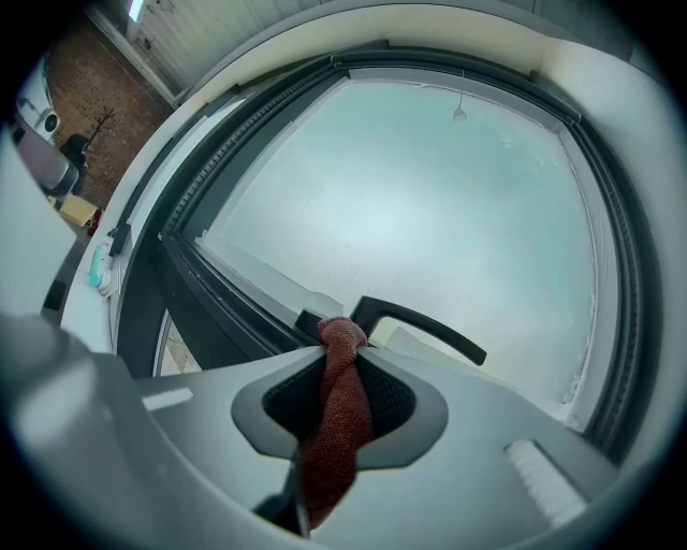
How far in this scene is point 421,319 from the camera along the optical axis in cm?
13.0

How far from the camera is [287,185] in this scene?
275mm

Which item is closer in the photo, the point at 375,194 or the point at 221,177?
the point at 375,194

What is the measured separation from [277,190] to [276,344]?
270 millimetres

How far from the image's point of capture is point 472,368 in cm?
13.7

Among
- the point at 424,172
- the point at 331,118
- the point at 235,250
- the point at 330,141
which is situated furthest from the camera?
the point at 331,118

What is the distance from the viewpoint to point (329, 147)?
11.12 inches

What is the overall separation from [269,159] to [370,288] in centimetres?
37.3

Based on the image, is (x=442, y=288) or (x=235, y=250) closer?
(x=442, y=288)

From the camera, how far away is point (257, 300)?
17.4cm

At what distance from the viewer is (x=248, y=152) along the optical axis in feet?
0.991

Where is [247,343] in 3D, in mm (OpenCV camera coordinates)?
(-81, 62, 118)

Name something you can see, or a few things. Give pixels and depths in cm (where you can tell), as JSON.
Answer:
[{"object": "handle", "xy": [423, 320], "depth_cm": 12.9}, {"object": "cloth", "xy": [334, 419]}]

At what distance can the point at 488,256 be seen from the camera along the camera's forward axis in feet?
0.537

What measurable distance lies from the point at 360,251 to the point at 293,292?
0.102 meters

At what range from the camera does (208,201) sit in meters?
0.277

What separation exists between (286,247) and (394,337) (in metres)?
0.190

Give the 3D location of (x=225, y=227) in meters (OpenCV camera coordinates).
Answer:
(-0.245, -0.088, 0.290)
